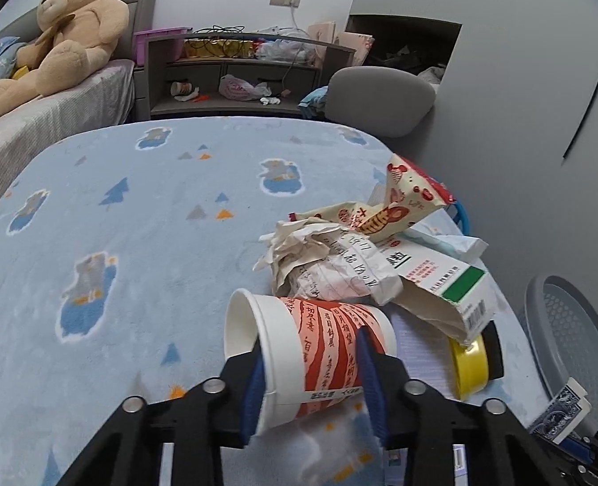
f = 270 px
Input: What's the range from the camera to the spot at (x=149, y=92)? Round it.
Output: ~0.82 m.
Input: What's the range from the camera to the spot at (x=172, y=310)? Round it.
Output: ~0.17 m.
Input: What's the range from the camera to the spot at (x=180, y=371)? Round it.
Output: ~0.14 m.
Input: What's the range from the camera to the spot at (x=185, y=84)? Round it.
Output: ~1.02 m.
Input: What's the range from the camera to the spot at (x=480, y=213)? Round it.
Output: ~0.63 m.
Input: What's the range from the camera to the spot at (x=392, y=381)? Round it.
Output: ~0.08 m.
